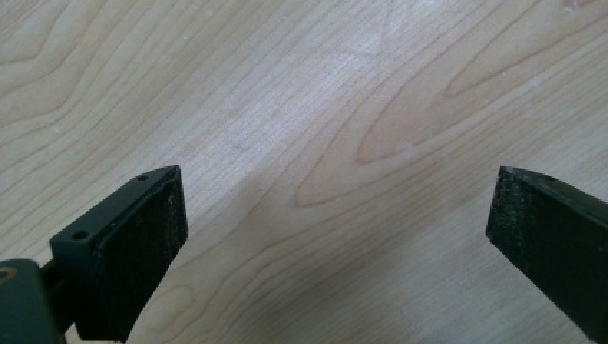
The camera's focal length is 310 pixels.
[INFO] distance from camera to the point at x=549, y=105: 107 millimetres
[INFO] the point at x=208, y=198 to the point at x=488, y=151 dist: 105 millimetres
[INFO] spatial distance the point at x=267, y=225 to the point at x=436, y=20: 98 millimetres
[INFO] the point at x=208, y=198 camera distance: 123 millimetres
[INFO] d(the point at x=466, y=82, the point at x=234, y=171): 92 millimetres
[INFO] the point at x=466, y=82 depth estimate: 111 millimetres
